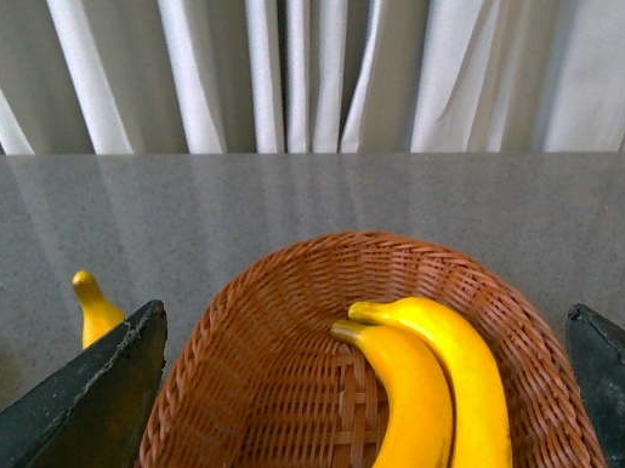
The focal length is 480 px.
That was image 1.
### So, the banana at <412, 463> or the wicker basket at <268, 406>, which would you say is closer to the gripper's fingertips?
the banana

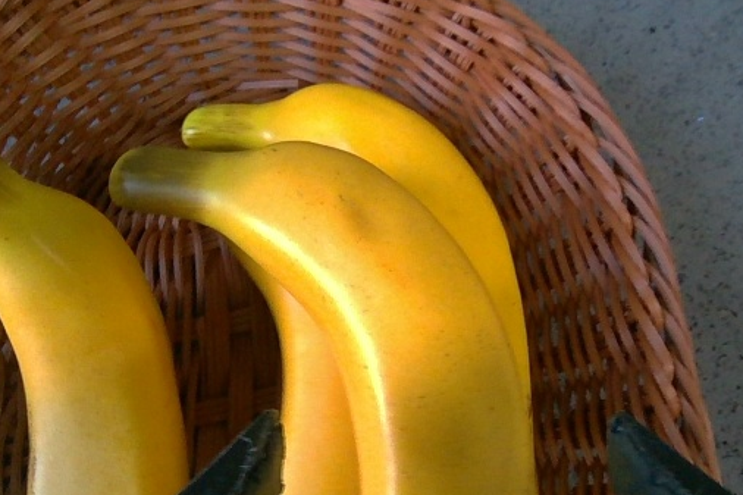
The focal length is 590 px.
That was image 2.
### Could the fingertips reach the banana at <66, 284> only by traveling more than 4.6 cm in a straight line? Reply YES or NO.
YES

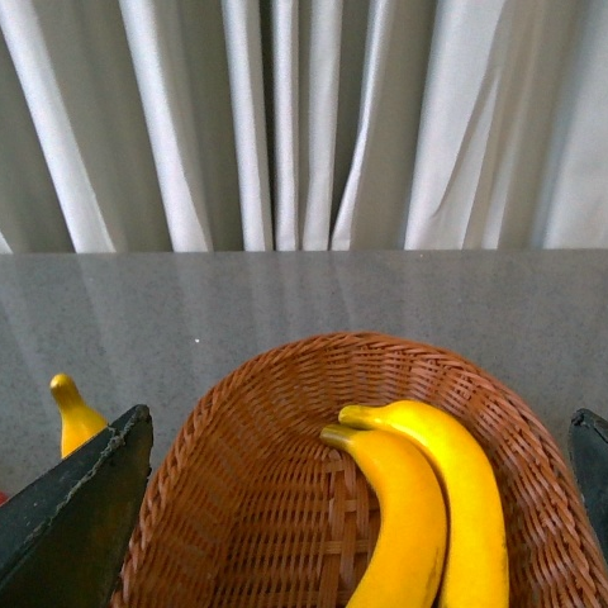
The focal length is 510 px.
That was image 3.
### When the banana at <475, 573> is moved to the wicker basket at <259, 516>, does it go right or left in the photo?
left

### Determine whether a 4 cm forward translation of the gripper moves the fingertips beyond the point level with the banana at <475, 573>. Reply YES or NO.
NO

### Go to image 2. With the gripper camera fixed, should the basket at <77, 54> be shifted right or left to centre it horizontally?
right

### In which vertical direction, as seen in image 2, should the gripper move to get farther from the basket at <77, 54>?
down

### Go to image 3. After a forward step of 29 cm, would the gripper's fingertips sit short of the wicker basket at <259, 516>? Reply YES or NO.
NO

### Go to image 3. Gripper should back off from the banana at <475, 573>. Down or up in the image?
up

